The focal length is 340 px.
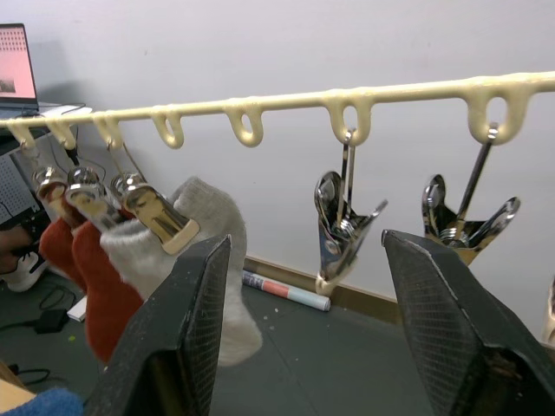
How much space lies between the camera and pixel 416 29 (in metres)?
0.654

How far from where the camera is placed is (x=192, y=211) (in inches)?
7.50

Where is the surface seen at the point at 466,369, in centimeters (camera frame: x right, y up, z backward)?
(3.6, -3.1, -6.3)

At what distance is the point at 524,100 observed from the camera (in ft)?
0.359

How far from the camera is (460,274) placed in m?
0.073

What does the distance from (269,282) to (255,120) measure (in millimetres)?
1095

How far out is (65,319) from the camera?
1064 mm

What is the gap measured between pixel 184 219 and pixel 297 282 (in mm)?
1040

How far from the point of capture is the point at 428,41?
0.658 m

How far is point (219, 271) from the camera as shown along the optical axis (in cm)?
8.7

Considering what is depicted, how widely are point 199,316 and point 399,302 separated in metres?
0.060

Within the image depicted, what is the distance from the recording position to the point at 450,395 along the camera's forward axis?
0.067m

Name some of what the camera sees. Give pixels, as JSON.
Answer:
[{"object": "clip hanger", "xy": [286, 101]}]

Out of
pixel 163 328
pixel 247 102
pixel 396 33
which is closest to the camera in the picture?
pixel 163 328

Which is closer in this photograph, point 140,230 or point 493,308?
point 493,308

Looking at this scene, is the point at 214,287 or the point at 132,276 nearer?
the point at 214,287

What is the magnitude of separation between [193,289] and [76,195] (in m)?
0.149

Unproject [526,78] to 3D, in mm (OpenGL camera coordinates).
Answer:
(79, 40, -105)
